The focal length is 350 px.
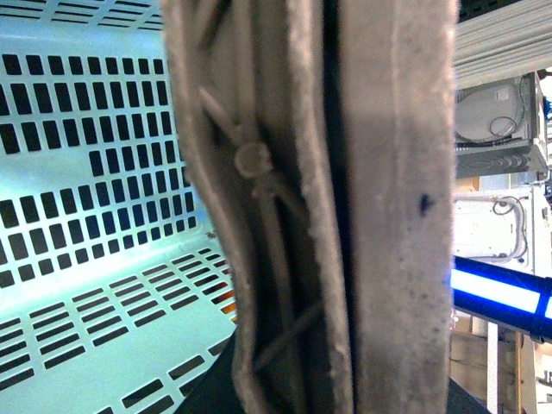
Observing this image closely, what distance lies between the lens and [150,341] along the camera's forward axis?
244 millimetres

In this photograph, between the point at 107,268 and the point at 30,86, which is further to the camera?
the point at 107,268

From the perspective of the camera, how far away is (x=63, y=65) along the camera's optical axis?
248mm

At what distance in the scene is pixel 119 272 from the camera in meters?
0.315

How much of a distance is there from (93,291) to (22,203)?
0.092m

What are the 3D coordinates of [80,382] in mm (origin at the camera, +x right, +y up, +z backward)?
(-122, -107, -213)

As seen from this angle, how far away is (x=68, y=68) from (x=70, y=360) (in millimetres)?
206

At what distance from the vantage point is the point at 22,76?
236mm

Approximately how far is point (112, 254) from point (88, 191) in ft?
0.199

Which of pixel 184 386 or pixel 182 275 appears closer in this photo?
pixel 184 386

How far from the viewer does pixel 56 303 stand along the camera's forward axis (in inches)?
11.09

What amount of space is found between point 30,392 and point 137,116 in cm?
21.2

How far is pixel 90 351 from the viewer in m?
0.236

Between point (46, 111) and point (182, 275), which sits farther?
point (182, 275)

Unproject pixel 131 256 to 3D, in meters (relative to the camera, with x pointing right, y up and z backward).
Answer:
(-0.135, -0.042, -0.320)

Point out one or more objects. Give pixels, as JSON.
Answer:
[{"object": "handle", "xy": [379, 216]}]

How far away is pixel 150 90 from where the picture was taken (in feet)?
0.969

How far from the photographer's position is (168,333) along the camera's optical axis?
0.252 meters
